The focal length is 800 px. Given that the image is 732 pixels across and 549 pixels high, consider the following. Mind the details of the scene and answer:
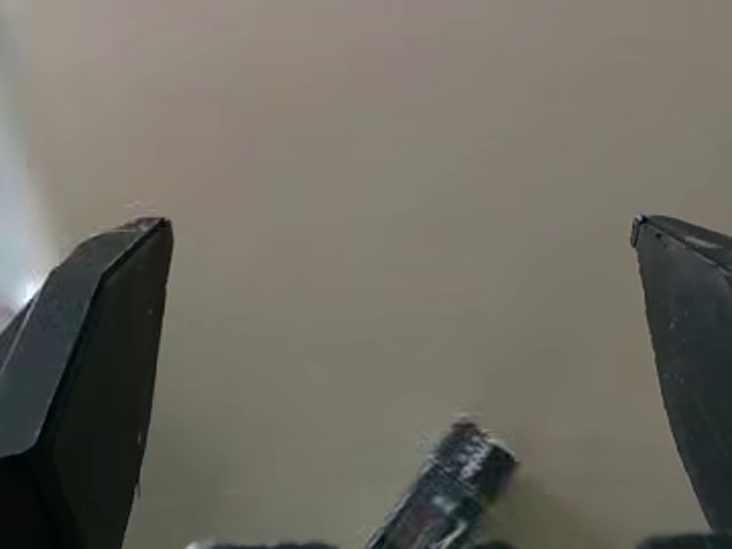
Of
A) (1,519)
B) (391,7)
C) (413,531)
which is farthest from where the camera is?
(391,7)

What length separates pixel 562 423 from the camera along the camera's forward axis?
19.1 cm

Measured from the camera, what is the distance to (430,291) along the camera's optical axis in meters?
0.208

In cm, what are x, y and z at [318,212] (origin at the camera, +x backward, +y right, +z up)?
(-22.1, -1.4, 1.7)

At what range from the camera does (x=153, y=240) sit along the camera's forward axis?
0.113 m

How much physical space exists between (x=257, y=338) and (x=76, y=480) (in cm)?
12.3

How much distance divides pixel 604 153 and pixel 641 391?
6.7 centimetres

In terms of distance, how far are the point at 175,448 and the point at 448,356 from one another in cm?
7.0

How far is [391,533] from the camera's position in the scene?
173 millimetres

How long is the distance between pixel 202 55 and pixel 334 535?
15.1cm

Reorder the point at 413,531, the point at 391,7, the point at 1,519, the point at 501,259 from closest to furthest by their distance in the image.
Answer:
the point at 1,519 < the point at 413,531 < the point at 501,259 < the point at 391,7

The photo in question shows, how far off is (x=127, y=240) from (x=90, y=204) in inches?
5.05

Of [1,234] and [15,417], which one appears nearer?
[15,417]

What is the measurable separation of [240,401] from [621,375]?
9.2 centimetres

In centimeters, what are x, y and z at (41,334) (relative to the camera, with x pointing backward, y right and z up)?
(-8.9, -3.6, -0.7)

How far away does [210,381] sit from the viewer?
0.663ft

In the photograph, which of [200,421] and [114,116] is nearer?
[200,421]

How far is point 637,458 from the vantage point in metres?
0.187

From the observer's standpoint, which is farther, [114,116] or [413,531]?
[114,116]

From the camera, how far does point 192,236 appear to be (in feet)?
0.726

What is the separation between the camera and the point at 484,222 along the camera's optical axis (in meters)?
0.215

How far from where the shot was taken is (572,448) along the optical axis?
0.189 m

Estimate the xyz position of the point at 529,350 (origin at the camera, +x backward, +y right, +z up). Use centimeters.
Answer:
(-19.9, 4.0, -1.8)
